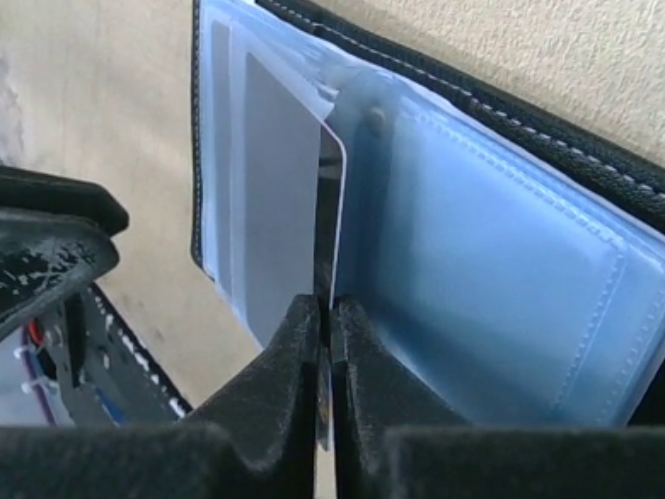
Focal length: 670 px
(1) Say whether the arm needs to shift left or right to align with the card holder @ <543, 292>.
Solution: right
